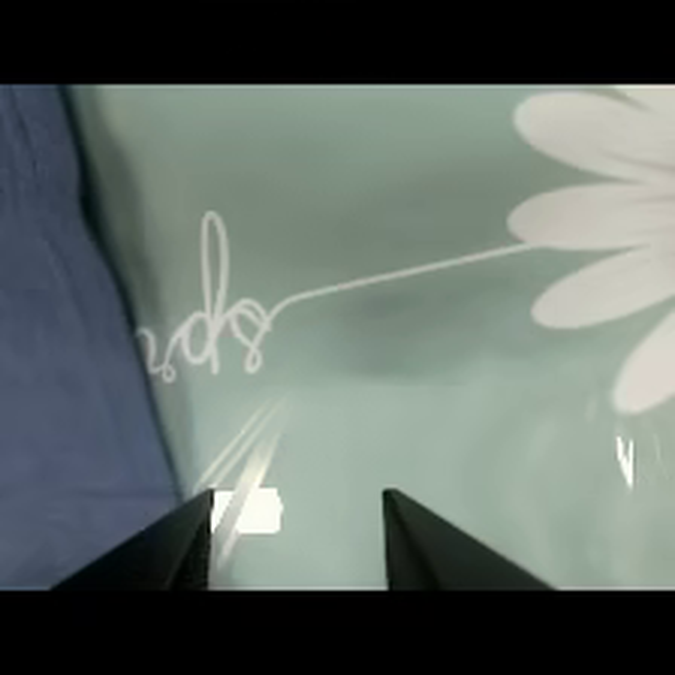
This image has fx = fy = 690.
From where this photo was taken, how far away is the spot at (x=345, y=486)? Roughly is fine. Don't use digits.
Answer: Twenty-two centimetres.
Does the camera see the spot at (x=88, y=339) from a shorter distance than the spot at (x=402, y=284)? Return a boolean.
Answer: False
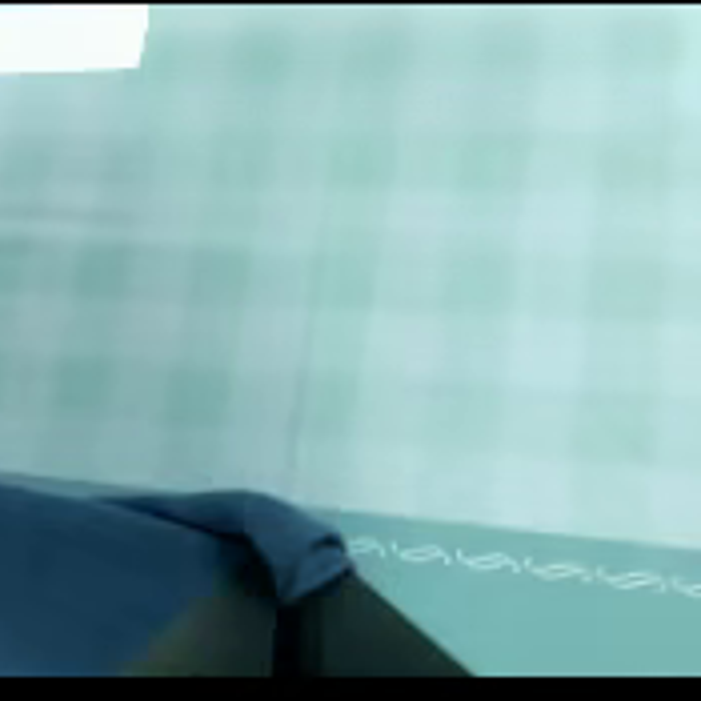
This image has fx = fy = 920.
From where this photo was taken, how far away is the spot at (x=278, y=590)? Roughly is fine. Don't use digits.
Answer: Seventeen centimetres.
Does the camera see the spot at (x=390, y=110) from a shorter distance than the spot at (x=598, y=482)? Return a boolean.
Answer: False
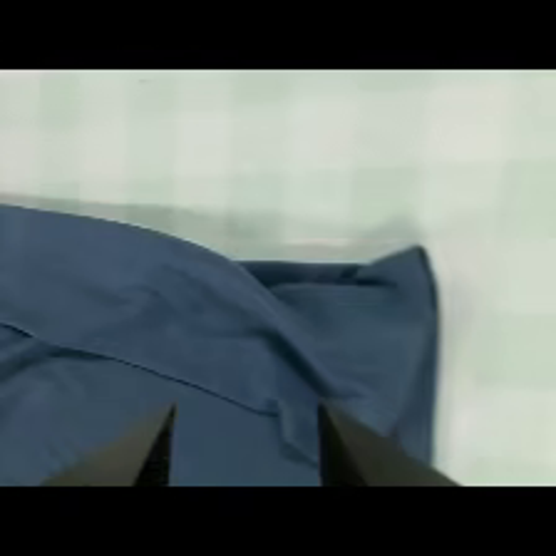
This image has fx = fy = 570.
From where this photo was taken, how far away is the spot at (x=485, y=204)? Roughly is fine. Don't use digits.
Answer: Thirty centimetres.
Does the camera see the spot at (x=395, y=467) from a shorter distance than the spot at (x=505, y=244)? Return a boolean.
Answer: True
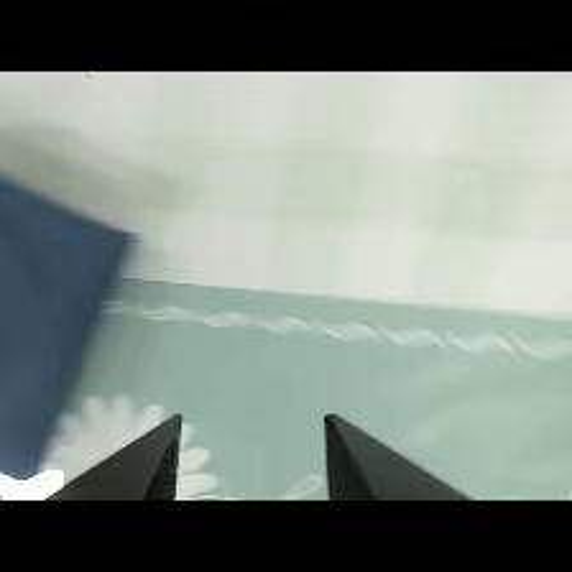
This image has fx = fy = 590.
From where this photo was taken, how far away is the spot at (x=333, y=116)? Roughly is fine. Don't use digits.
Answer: Thirty centimetres.
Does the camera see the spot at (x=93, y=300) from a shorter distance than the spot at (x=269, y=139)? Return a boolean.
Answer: False
